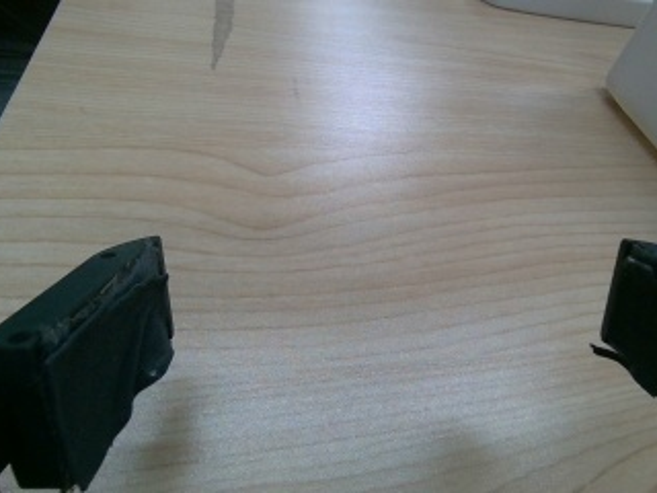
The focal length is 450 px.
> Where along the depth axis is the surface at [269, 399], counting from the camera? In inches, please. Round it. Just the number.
4
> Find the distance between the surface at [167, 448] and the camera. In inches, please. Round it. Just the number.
4
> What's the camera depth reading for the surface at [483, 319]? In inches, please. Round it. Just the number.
5
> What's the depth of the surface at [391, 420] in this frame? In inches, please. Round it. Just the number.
4
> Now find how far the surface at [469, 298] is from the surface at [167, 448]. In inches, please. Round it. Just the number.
4
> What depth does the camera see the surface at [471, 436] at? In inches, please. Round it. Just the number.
4
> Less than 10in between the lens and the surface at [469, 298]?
Yes
